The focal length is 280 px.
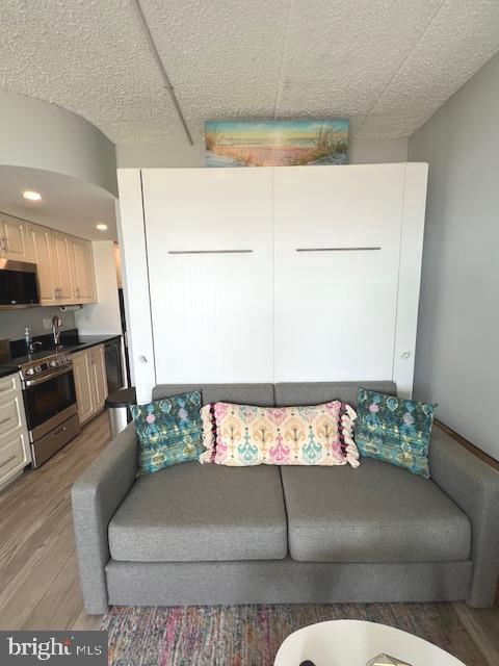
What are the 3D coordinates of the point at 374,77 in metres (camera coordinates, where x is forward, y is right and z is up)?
(1.56, 0.71, 1.45)

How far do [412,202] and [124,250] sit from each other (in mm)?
1912

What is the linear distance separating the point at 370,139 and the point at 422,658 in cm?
286

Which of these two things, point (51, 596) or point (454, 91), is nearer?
point (51, 596)

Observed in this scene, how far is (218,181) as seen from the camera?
1766 millimetres

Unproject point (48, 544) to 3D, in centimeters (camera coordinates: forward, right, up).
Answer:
(167, -122, -128)

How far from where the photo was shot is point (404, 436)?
157 cm

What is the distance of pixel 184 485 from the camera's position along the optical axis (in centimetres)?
146

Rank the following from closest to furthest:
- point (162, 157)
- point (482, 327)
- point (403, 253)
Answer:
point (482, 327) < point (403, 253) < point (162, 157)

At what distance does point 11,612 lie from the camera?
1290 mm

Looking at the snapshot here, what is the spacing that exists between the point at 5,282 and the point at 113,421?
1.62m

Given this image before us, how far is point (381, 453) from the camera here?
1.60 meters

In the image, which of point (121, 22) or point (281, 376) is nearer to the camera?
point (121, 22)

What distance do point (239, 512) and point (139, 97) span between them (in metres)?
2.40

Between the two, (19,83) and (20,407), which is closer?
(19,83)

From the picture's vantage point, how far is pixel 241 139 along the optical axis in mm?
1896

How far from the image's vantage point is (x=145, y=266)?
1832 millimetres

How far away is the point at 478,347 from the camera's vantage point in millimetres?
1557

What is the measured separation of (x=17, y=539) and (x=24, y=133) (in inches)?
98.6

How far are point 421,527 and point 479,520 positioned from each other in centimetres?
23

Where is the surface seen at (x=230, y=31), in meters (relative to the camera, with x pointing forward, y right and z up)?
(1.28, -0.09, 1.40)

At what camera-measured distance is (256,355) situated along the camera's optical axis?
6.32 feet

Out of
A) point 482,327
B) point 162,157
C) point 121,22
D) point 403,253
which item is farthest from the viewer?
point 162,157
